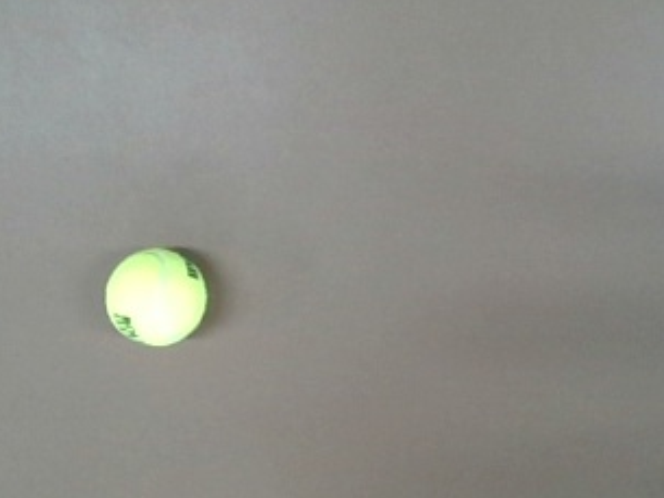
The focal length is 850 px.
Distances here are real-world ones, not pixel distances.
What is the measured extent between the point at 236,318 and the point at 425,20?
0.253m

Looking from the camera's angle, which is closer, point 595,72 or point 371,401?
point 595,72

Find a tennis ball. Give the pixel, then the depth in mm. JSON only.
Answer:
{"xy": [155, 296], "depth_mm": 571}

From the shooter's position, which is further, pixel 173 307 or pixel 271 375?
pixel 271 375

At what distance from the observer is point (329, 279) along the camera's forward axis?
2.020ft

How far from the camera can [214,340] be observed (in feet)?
2.062

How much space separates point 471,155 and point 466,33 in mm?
84

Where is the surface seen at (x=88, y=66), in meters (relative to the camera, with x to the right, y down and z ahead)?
(-0.174, -0.130, 0.602)

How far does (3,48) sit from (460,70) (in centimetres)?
32.6

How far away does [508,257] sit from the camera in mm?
605

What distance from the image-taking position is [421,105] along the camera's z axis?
592 mm

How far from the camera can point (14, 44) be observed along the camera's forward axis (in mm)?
603

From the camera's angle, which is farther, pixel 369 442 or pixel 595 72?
pixel 369 442

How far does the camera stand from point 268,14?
23.18 inches

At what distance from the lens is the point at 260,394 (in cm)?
63.3

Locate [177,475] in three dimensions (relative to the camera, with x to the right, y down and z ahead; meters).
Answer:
(-0.118, 0.174, 0.647)

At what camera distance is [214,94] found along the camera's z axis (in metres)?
0.600

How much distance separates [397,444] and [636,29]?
343 millimetres
